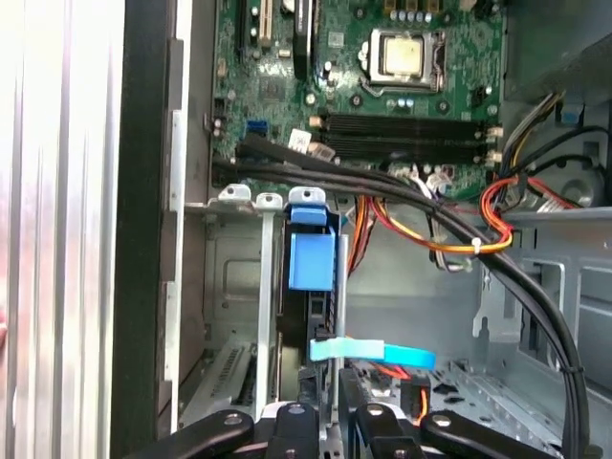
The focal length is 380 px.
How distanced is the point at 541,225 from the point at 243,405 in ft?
0.768

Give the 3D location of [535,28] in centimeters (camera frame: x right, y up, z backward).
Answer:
(17.9, 16.2, -29.3)

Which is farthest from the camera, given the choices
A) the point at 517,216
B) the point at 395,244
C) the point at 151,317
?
the point at 395,244

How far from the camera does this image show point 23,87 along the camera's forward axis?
0.326m

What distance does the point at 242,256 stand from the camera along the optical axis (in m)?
0.330

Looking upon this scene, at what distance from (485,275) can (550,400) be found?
0.300ft

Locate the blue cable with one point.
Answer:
[373,353]

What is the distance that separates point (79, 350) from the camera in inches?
13.02

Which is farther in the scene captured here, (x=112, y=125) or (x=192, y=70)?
(x=112, y=125)

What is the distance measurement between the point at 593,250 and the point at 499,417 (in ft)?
0.399

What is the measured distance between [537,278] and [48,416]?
45.1cm

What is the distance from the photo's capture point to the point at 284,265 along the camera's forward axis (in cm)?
18.4

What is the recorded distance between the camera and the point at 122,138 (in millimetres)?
159

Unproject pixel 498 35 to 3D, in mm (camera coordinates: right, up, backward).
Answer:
(167, 173, -325)

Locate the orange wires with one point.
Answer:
(448, 248)

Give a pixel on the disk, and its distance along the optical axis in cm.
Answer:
(311, 262), 17.9 cm

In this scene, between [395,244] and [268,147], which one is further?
[395,244]

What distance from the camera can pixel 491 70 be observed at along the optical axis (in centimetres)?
32.5

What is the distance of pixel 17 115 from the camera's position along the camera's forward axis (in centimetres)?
32.6

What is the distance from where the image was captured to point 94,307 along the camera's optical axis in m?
0.331
